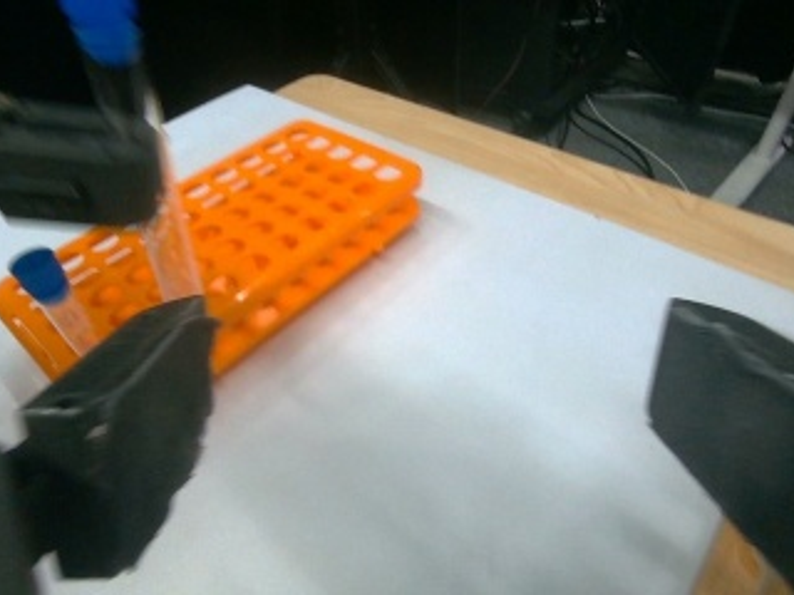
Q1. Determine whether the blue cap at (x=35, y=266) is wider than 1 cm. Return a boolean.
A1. True

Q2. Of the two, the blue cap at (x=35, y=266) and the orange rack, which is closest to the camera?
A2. The blue cap.

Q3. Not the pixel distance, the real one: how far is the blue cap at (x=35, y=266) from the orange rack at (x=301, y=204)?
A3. 16.1 cm.

